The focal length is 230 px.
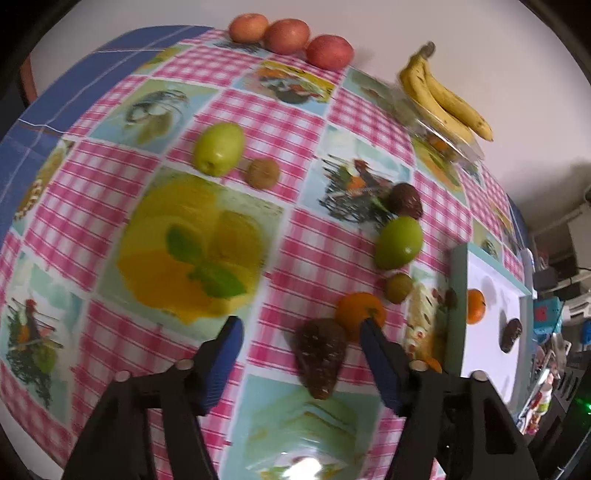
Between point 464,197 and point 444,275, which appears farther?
point 464,197

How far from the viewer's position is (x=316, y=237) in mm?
174

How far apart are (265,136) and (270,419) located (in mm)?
231

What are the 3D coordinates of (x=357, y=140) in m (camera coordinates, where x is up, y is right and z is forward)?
(0.133, 0.064, 0.221)

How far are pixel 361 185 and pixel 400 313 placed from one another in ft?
0.41

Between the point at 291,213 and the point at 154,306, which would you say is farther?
the point at 291,213

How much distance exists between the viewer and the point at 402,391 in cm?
6.0

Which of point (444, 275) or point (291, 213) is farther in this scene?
point (444, 275)

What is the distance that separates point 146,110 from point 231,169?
142mm

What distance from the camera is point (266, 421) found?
121 millimetres

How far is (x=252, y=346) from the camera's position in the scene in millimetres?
136

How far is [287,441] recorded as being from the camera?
120mm

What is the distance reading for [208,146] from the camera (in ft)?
0.44

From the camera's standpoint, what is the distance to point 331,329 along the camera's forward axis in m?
0.13

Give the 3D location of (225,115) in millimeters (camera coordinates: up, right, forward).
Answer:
(143, -73, 182)

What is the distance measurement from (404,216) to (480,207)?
24.6cm

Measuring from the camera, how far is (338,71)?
289 mm

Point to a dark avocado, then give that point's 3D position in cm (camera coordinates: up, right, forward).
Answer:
[322,356], at (-5.6, 1.4, 12.4)
